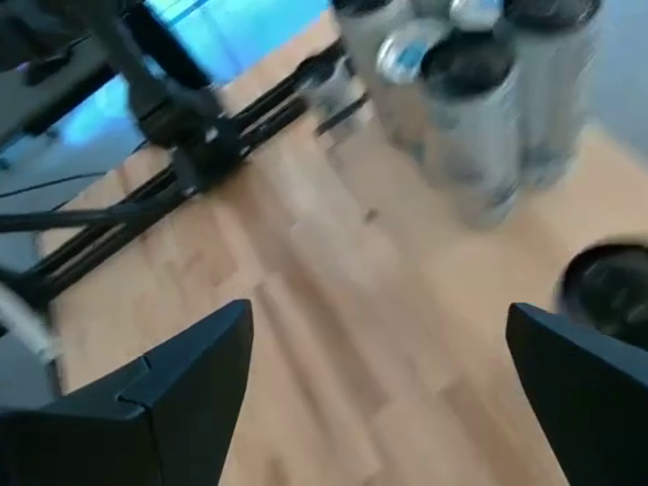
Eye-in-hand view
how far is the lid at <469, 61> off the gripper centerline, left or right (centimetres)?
Right by 5.6 centimetres.

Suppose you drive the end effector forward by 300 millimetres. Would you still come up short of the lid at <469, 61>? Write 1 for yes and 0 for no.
0

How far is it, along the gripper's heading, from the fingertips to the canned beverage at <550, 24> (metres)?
~0.170 metres.

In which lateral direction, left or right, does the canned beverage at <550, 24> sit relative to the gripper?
Right.

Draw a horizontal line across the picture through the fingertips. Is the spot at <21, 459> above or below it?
Below.

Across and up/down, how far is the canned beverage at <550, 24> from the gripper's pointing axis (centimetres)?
Right by 9.9 centimetres, up by 8.4 centimetres.

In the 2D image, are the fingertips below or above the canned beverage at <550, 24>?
Below.

